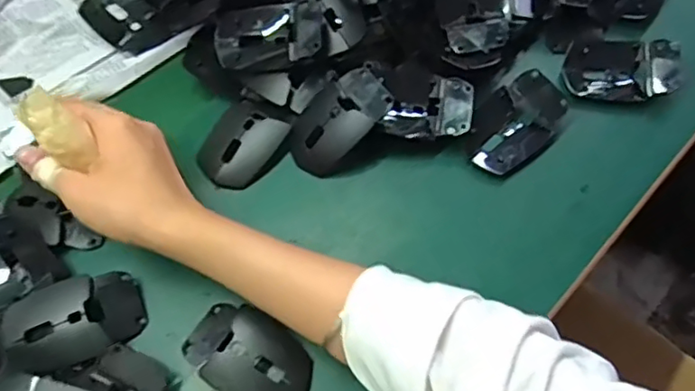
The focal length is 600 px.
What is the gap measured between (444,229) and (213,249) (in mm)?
172

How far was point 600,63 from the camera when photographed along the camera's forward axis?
47.2cm

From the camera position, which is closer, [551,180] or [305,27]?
[551,180]

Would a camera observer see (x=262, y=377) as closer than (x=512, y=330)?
No

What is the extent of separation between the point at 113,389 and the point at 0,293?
0.366 ft

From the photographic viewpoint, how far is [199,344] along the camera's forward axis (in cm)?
39.0

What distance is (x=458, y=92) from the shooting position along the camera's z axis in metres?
0.437

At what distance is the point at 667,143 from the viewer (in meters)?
0.447

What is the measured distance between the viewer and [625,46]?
0.472m

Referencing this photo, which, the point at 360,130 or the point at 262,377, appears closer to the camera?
the point at 262,377

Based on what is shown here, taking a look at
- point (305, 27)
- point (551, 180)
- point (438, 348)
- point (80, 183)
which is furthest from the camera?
point (305, 27)

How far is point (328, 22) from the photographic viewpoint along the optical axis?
1.540 feet

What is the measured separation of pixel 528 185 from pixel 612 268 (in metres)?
0.495

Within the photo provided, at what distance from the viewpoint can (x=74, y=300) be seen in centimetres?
39.1

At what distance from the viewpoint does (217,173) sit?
1.456 ft

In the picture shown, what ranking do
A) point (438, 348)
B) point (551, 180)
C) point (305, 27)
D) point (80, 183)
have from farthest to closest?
point (305, 27), point (551, 180), point (80, 183), point (438, 348)

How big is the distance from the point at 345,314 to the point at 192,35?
27.6 centimetres

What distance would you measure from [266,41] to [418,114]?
0.431ft

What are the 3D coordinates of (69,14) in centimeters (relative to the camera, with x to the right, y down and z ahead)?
(-23.4, -15.2, 53.5)

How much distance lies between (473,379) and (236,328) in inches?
6.09

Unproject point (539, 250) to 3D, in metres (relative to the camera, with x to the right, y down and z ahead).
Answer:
(0.137, 0.039, 0.417)

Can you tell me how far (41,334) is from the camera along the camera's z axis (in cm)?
38.5

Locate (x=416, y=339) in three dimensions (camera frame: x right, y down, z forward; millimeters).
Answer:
(37, 77, 314)
